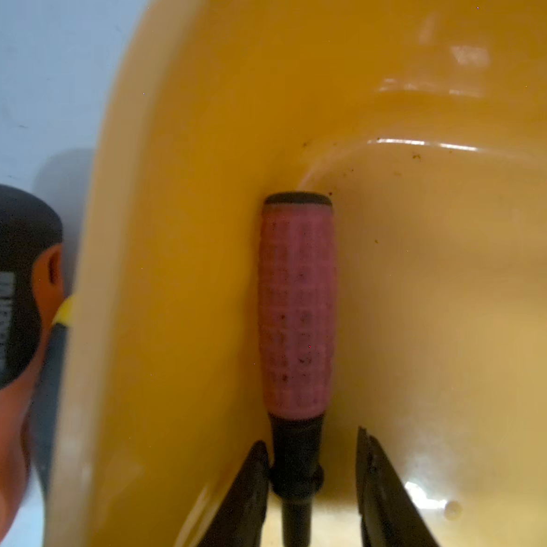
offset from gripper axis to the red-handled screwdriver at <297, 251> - 0.4 centimetres left, 5.9 centimetres up
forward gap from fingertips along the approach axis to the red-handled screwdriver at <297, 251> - 0.7 centimetres
